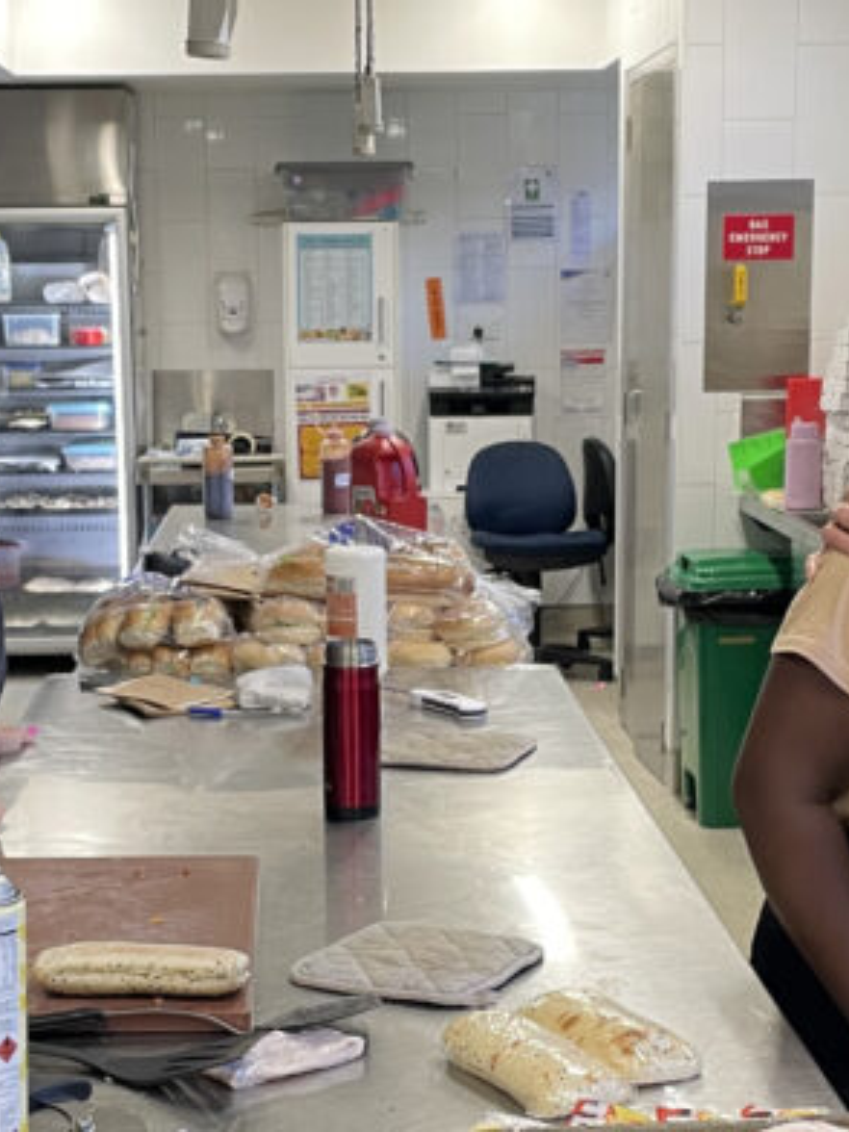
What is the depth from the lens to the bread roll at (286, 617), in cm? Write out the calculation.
Edges: (250, 613), (324, 626)
True span across the line of sight ≈ 14.4 cm
Apparent span = √((324 - 250)² + (626 - 613)²) = 75 px
Focal length ≈ 1780 px
Depth = focal length · true span / apparent span = 1780 · 14.4 / 75 = 341.8 cm
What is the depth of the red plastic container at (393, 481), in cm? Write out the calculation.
Edges: (380, 420), (393, 523)
True span across the line of sight ≈ 28.0 cm
Apparent span = √((393 - 380)² + (523 - 420)²) = 104 px
Depth = focal length · true span / apparent span = 1780 · 28.0 / 104 = 479.2 cm
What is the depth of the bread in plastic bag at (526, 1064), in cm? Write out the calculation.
Edges: (468, 1011), (610, 1103)
True span across the line of sight ≈ 15.1 cm
Apparent span = √((610 - 468)² + (1103 - 1011)²) = 169 px
Depth = focal length · true span / apparent span = 1780 · 15.1 / 169 = 159.0 cm
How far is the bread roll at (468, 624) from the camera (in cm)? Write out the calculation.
Edges: (434, 631), (504, 616)
True span across the line of sight ≈ 14.1 cm
Apparent span = √((504 - 434)² + (631 - 616)²) = 72 px
Depth = focal length · true span / apparent span = 1780 · 14.1 / 72 = 348.6 cm
